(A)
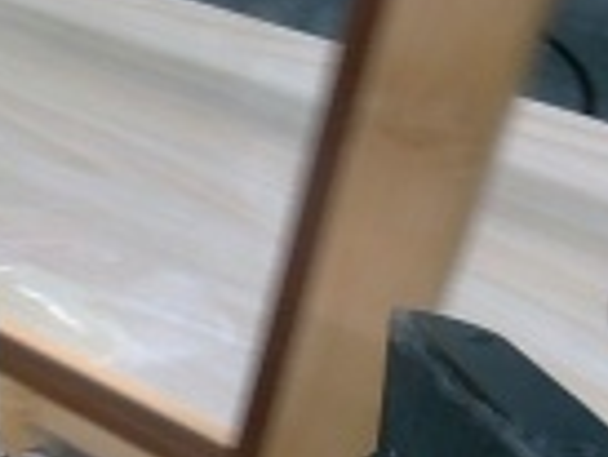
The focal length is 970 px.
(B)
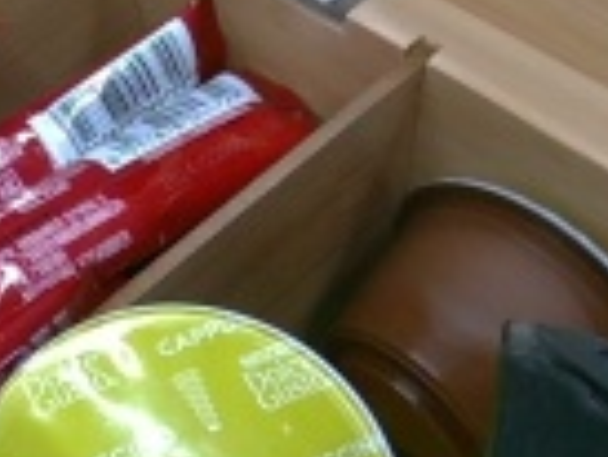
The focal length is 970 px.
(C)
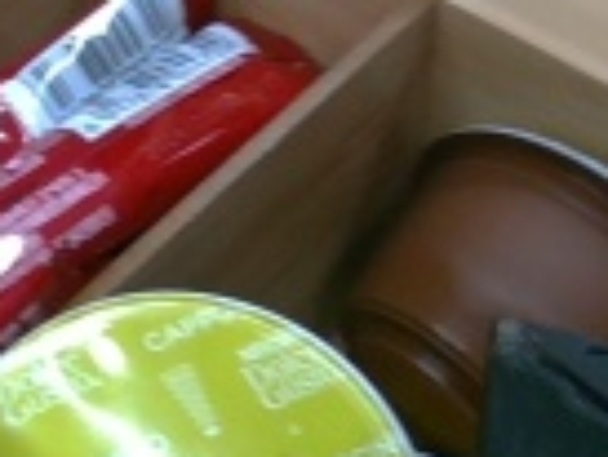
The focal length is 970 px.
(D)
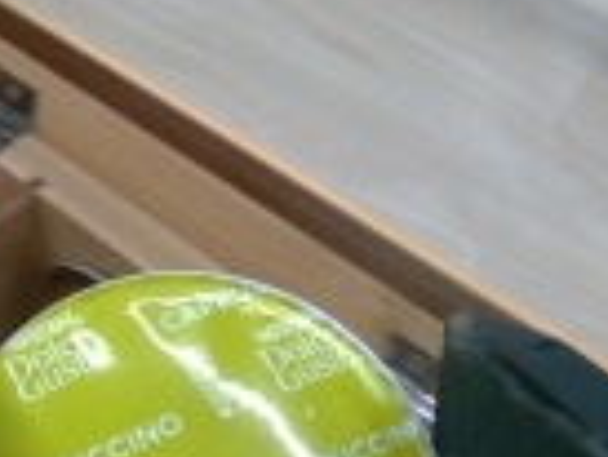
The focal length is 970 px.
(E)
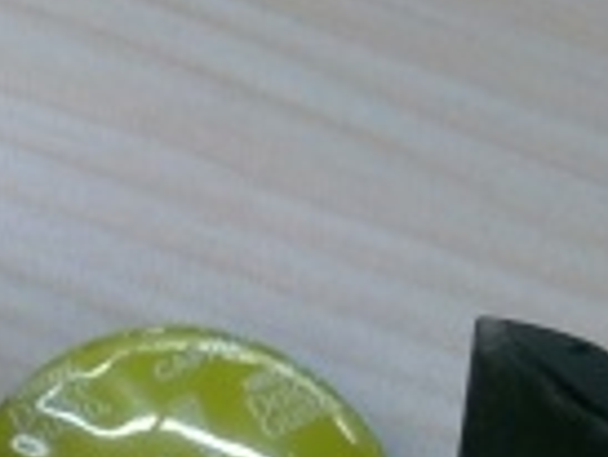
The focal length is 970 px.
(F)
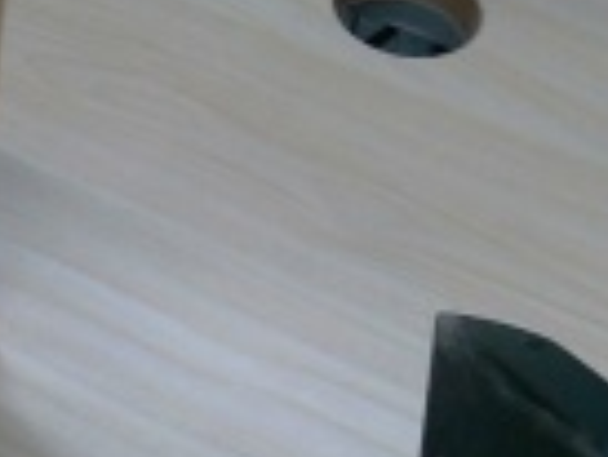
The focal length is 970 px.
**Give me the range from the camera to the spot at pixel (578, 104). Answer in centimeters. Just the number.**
33.2

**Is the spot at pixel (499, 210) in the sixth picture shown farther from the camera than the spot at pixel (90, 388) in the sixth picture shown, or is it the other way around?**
spot at pixel (499, 210) in the sixth picture shown

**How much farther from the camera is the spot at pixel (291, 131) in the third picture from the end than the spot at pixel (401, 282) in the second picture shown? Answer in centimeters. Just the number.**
18.1

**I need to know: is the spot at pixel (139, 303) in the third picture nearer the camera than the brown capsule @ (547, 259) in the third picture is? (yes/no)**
Yes

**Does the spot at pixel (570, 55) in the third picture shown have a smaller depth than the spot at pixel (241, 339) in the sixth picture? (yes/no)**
Yes

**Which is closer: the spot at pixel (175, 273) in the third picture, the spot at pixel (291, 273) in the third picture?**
spot at pixel (175, 273) in the third picture

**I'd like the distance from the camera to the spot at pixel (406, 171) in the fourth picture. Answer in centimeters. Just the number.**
32.6

